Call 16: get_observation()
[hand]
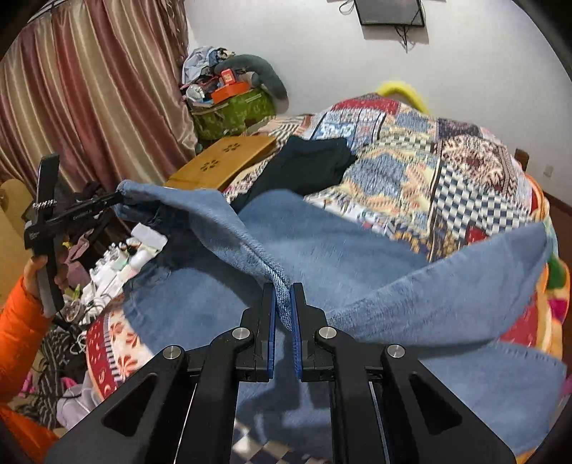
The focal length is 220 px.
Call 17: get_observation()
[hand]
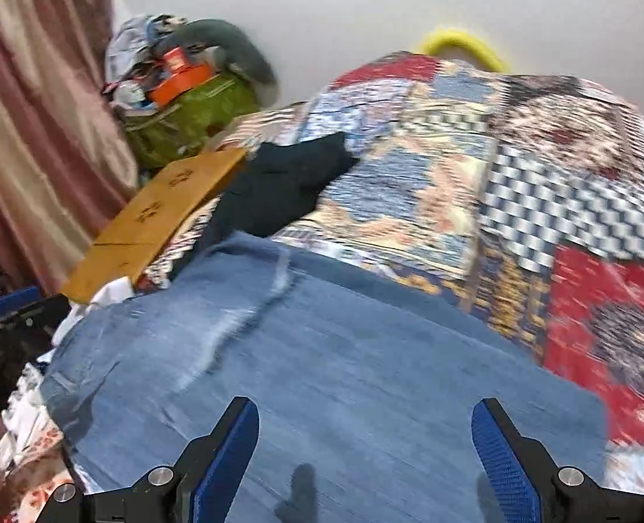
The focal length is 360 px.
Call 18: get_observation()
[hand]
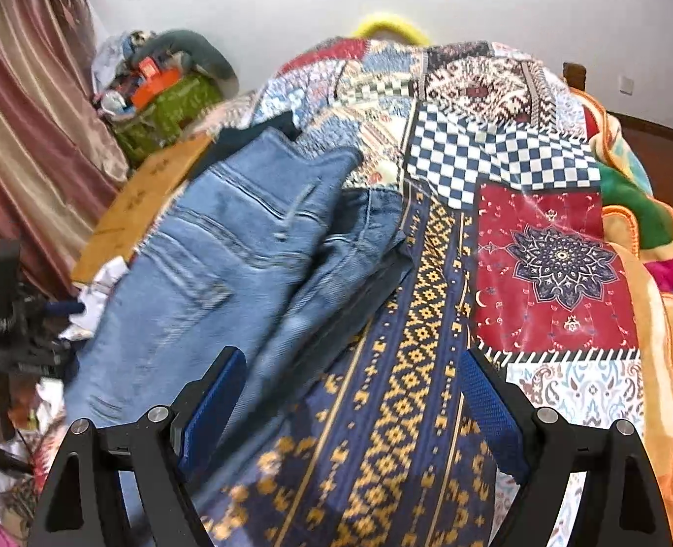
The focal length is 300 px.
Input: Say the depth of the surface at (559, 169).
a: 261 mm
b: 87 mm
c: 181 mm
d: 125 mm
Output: a
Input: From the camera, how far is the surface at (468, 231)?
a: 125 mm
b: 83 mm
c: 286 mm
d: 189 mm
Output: c
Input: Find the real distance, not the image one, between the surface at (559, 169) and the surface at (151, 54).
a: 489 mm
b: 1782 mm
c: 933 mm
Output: b
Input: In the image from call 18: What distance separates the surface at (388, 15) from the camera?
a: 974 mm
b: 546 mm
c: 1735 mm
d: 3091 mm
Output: a
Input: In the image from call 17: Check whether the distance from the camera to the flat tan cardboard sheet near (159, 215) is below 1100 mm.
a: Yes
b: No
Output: a
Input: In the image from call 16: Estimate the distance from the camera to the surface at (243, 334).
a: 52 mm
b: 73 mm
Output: b
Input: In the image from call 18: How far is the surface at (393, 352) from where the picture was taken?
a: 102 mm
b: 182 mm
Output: b
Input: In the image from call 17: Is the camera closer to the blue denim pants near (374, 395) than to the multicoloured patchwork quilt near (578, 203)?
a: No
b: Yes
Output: b
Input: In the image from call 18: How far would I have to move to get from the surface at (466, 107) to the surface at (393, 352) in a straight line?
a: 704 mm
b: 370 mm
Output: b
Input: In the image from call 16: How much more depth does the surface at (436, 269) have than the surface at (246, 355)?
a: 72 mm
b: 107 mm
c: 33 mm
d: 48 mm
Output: a
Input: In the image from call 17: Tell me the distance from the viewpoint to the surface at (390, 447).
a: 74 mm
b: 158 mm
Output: b
